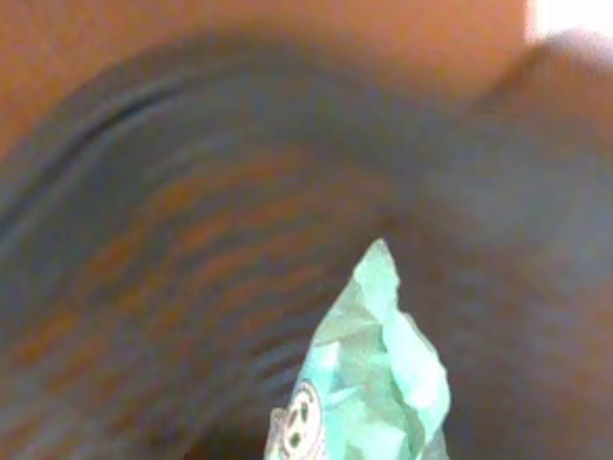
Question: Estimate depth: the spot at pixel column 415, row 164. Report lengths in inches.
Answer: 21.8

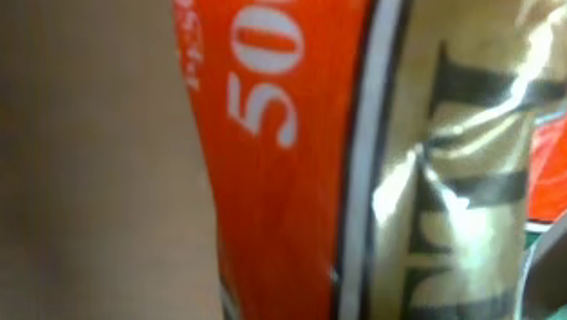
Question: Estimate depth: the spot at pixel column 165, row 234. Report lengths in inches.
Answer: 11.0

